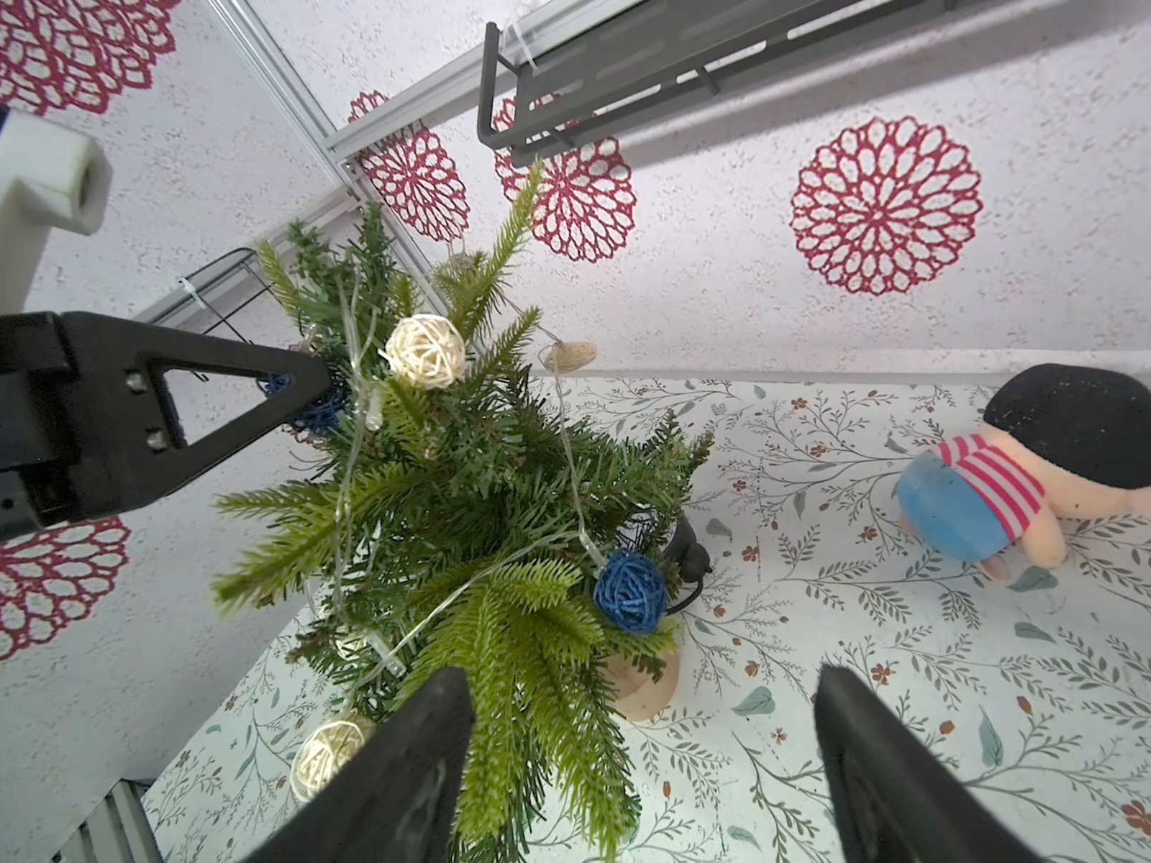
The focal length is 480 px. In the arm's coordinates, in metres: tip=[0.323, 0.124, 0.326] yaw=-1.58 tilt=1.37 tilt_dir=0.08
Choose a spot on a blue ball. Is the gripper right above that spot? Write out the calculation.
Blue ball: pixel (629, 591)
Spot straight below the gripper: below the picture
Error right in the picture ≈ -0.036 m
Error up in the picture ≈ 0.069 m
Picture right, in the arm's axes = (cos(yaw), sin(yaw)) = (cos(-1.58), sin(-1.58)) = (-0.009, -1.000)
Picture up, in the arm's axes = (-sin(yaw), cos(yaw)) = (1.000, -0.009)
Move = error right · picture right + error up · picture up = -0.036 · (-0.009, -1.000) + 0.069 · (1.000, -0.009) = (0.069, 0.035) m
Target = tip + move = (0.323, 0.124) + (0.069, 0.035) = (0.392, 0.159) m
Distance to move = √(0.069² + 0.035²) = 0.077 m
Lined up (within 0.02 m)? 0.077 ≥ 0.02, so no
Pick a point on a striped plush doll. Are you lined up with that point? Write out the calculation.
Striped plush doll: pixel (1042, 477)
Spot straight below the gripper: below the picture
Error right in the picture ≈ 0.200 m
Error up in the picture ≈ 0.205 m
Picture right, in the arm's axes = (cos(yaw), sin(yaw)) = (cos(-1.58), sin(-1.58)) = (-0.009, -1.000)
Picture up, in the arm's axes = (-sin(yaw), cos(yaw)) = (1.000, -0.009)
Move = error right · picture right + error up · picture up = 0.200 · (-0.009, -1.000) + 0.205 · (1.000, -0.009) = (0.203, -0.202) m
Target = tip + move = (0.323, 0.124) + (0.203, -0.202) = (0.526, -0.078) m
Distance to move = √(0.203² + (-0.202)²) = 0.286 m
Lined up (within 0.02 m)? 0.286 ≥ 0.02, so no
